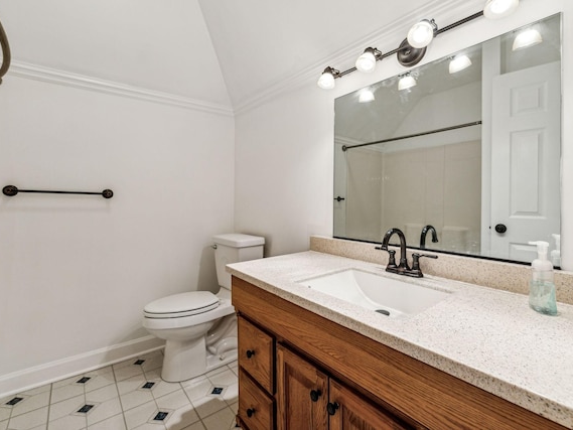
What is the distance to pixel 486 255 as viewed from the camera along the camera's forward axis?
1025mm

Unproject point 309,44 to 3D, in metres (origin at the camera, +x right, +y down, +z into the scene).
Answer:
(0.13, -0.97, 1.62)

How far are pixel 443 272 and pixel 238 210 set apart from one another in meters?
1.79

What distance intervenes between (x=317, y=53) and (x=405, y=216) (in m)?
1.05

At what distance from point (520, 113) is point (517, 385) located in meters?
0.92

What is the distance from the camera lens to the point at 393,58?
1.33m

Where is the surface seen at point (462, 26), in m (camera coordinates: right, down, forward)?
(0.69, -0.73, 1.08)

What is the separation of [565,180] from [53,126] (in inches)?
101

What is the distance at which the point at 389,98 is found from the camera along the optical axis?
138 centimetres

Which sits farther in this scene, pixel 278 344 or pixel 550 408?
pixel 278 344

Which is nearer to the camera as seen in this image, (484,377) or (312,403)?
(484,377)

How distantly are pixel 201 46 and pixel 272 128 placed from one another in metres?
0.79

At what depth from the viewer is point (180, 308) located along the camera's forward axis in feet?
5.70

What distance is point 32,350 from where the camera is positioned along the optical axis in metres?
1.81

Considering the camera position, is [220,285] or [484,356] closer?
[484,356]

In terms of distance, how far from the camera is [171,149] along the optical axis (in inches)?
88.7

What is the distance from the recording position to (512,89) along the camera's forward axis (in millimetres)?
972

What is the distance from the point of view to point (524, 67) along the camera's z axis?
3.08 ft

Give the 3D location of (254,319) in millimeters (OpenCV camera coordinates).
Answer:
(-133, 437, 1190)

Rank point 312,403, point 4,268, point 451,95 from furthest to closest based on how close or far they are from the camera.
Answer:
point 4,268
point 451,95
point 312,403

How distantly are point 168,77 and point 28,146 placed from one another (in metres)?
0.98

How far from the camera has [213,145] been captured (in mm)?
2455

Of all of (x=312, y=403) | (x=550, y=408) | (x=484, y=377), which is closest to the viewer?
(x=550, y=408)
